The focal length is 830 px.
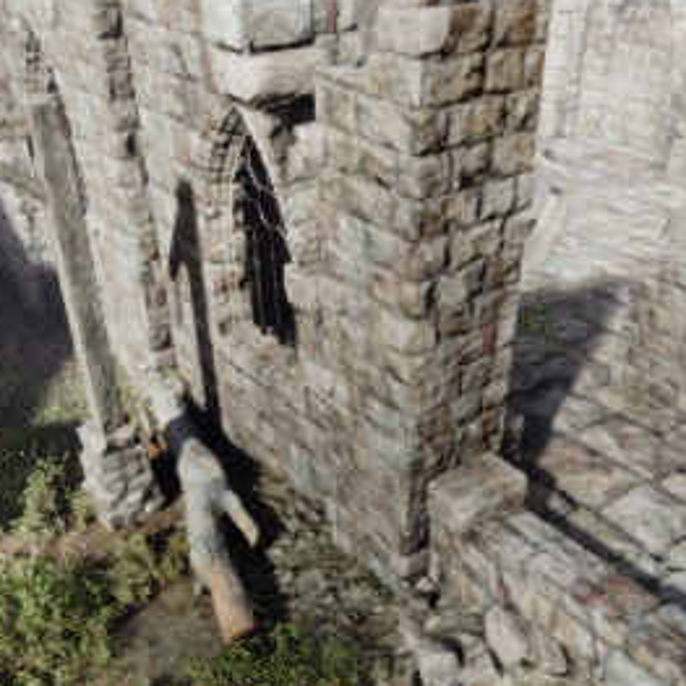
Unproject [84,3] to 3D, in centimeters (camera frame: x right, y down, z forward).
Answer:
(-283, -368, 1010)

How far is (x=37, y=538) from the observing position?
9921mm

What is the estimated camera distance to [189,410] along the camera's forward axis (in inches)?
458

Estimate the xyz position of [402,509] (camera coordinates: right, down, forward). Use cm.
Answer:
(60, 167, 800)

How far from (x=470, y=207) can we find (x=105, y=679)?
18.0ft

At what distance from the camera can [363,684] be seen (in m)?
7.52

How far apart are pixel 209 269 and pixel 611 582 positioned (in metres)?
6.09

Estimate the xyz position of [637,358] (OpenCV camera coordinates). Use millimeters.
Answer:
(4104, 264, 11378)

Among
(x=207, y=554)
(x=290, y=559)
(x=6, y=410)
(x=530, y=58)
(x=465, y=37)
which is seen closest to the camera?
(x=465, y=37)

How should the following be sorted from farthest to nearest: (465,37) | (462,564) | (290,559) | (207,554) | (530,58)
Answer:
(290,559) > (207,554) > (462,564) > (530,58) > (465,37)

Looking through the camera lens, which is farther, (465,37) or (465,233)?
(465,233)

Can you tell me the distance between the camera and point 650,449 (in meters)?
10.4

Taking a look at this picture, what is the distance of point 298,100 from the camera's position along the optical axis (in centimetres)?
860

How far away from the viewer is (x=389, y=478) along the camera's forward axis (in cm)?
802

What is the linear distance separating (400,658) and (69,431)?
21.4 ft

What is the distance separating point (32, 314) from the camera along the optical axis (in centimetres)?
1653

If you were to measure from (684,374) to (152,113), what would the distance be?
291 inches

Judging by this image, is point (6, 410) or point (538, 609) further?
point (6, 410)

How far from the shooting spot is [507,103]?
6711 millimetres

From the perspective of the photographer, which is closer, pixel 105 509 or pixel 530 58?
pixel 530 58

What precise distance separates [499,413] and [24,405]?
810 cm

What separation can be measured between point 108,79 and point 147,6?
107cm

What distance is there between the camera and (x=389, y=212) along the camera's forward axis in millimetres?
6835
